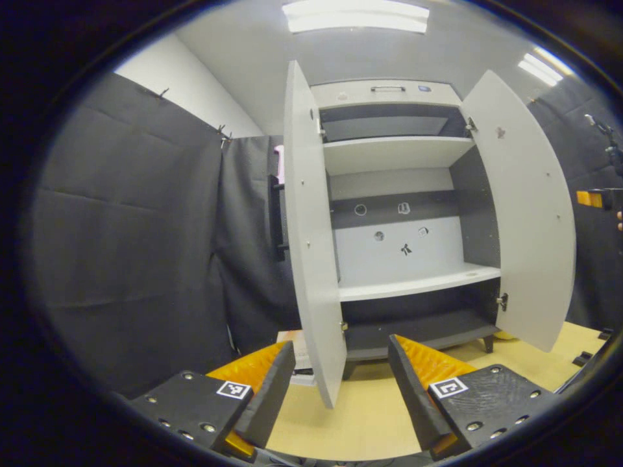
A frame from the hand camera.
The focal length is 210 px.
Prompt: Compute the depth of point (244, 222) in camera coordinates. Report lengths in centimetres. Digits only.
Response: 107.4

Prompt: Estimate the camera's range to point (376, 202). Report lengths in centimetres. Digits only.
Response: 75.8

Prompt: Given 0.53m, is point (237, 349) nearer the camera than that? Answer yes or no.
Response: no

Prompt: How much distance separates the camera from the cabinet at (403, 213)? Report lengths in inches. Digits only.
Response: 29.0

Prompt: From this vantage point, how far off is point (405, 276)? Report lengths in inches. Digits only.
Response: 28.5

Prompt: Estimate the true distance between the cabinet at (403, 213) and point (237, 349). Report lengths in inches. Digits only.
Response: 47.7

